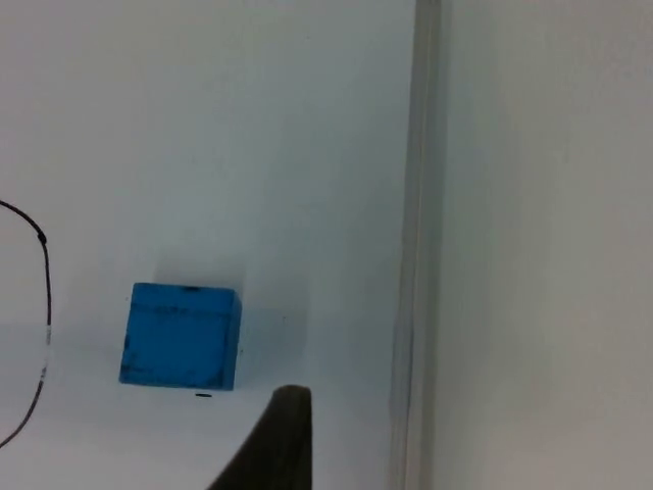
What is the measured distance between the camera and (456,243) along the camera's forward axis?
1.219 ft

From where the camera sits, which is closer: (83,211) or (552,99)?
(83,211)

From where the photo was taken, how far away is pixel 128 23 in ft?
1.305

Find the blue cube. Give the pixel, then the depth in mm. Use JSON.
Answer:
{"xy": [180, 334], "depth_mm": 300}

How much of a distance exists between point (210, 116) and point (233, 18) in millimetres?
69

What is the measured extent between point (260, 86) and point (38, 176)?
143 millimetres

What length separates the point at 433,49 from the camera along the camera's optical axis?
399 millimetres

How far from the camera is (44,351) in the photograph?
0.346 m

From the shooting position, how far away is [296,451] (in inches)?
3.58

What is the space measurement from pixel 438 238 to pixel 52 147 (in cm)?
23.7

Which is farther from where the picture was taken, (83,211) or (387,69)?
(387,69)

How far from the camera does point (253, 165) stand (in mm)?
376

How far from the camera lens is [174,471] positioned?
332 millimetres

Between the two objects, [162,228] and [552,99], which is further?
[552,99]

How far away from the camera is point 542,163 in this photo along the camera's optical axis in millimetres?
385

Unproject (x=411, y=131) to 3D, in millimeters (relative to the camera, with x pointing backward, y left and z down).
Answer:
(-384, -53, -81)

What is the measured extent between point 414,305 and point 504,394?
70 mm

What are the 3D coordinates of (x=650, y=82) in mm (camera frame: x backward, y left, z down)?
(-401, -208, -115)
